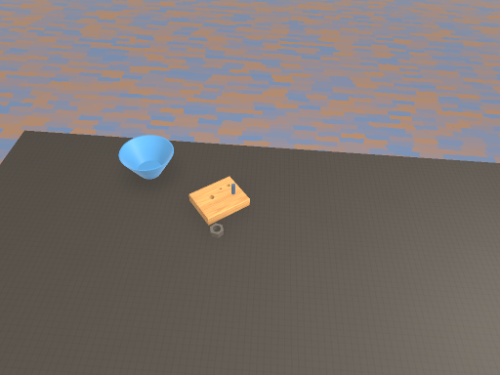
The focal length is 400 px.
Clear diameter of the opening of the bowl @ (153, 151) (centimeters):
8.6 centimetres
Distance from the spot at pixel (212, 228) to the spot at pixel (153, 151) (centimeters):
19.4 centimetres
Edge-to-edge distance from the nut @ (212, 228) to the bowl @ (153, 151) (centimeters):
12.9 centimetres
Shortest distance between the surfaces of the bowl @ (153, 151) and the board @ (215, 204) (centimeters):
6.2 centimetres
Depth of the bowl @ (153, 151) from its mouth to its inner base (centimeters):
3.9 centimetres
